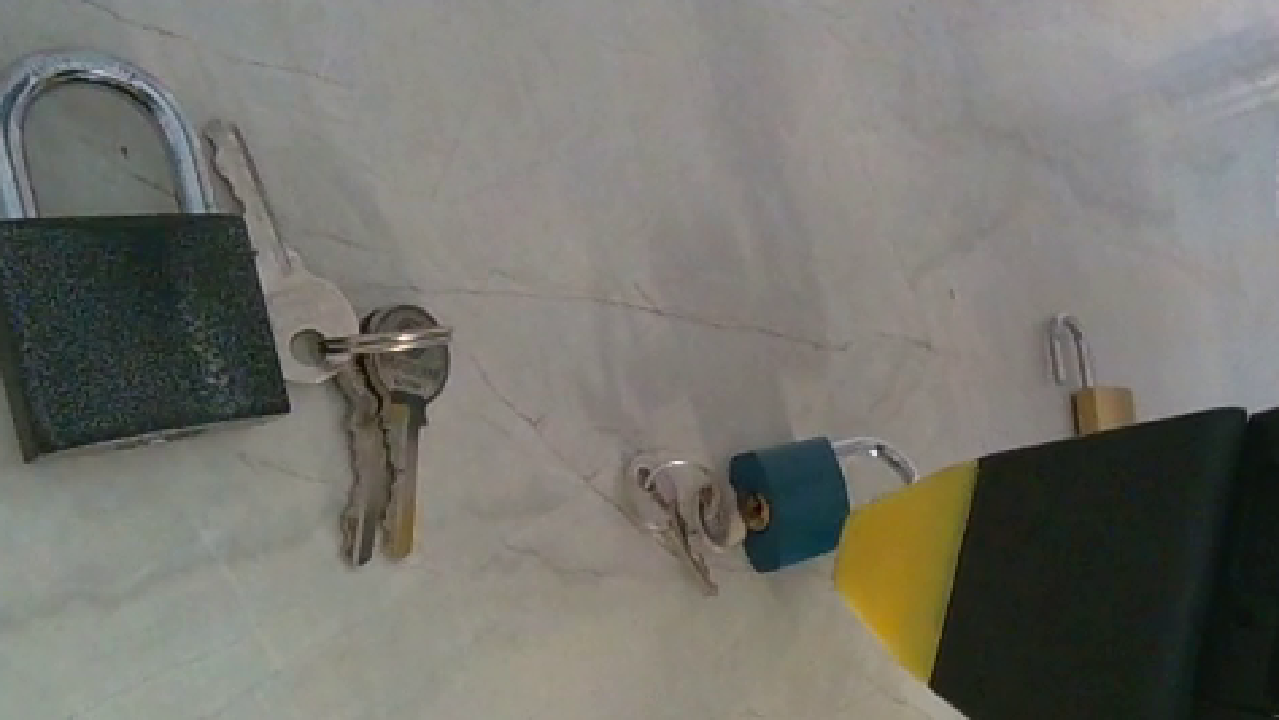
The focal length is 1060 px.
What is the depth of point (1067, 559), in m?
0.156
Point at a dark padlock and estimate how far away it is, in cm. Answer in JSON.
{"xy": [130, 333], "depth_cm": 12.9}
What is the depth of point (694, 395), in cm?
21.4
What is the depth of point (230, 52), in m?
0.155
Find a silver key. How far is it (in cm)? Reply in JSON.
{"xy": [311, 311], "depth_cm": 15.5}
